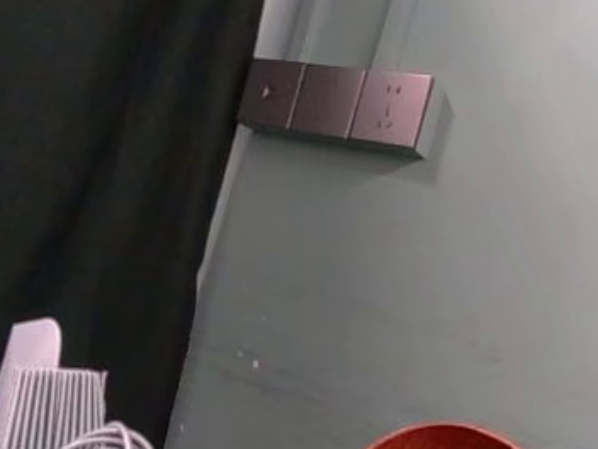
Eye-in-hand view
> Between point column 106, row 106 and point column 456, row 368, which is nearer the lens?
point column 456, row 368
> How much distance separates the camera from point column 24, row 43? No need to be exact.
76 centimetres
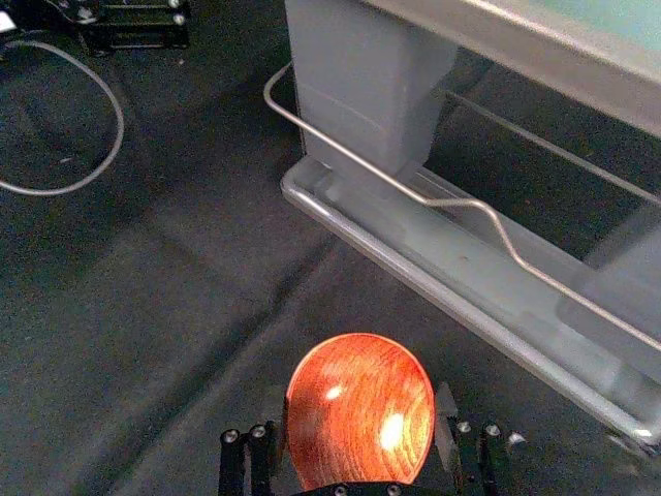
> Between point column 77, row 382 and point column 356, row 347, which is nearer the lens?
point column 356, row 347
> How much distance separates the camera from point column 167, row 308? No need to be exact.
24 centimetres
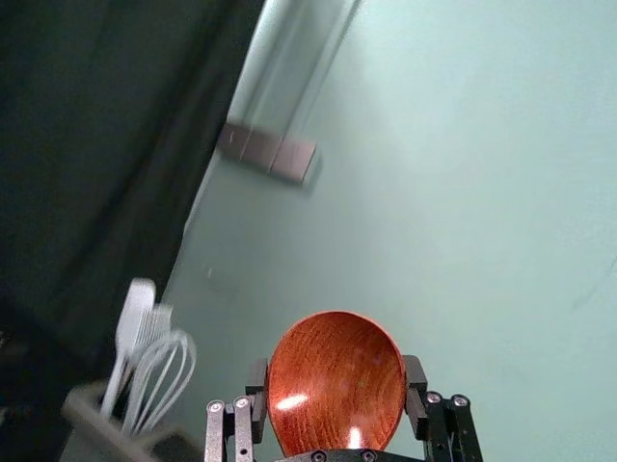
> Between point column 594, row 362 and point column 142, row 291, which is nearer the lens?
point column 142, row 291
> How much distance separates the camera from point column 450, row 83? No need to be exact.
79 centimetres
